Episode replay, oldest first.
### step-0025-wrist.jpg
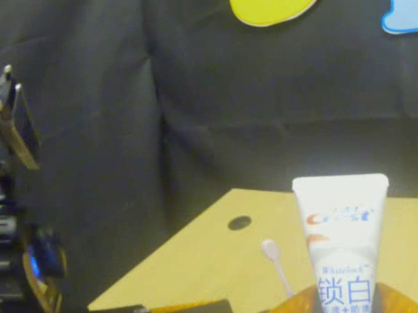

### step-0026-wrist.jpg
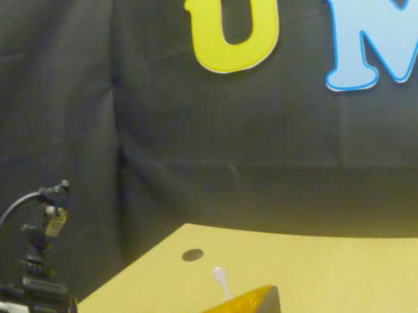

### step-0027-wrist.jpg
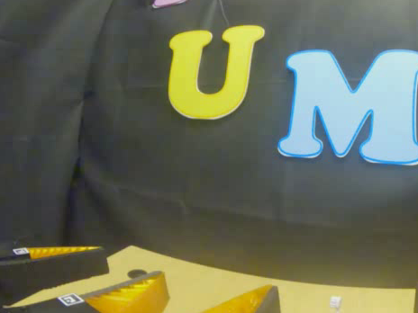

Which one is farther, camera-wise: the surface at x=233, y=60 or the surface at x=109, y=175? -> surface at x=109, y=175
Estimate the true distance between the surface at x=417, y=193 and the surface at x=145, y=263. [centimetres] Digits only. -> 77.4
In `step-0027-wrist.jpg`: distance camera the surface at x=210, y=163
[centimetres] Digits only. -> 85.6
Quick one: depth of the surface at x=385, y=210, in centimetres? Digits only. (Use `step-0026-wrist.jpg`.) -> 56.1
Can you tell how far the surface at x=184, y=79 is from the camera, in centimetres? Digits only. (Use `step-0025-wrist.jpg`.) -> 96.0
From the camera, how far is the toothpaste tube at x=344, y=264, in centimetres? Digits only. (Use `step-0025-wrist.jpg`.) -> 10.8
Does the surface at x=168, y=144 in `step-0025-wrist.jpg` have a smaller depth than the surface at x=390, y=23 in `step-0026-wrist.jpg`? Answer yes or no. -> No.
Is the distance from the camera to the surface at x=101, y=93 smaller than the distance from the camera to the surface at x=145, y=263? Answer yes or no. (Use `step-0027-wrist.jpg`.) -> No.
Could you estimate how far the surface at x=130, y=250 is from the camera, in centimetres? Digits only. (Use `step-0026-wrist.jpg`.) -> 112.3
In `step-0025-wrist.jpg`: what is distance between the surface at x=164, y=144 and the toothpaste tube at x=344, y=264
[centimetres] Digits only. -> 102.7
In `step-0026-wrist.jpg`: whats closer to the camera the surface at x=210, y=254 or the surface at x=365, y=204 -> surface at x=365, y=204
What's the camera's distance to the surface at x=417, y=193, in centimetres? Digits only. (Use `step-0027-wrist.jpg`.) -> 53.9
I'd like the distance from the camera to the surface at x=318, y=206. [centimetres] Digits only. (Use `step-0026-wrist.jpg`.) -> 68.0
